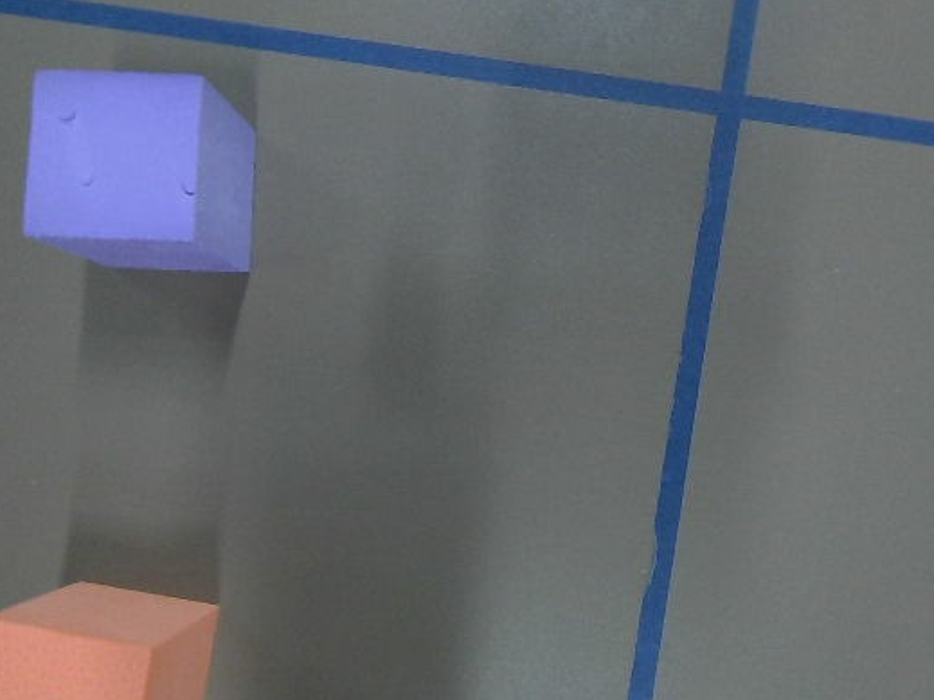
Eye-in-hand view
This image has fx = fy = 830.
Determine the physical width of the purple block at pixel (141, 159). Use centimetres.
8.2 centimetres
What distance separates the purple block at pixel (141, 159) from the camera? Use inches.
11.6 inches
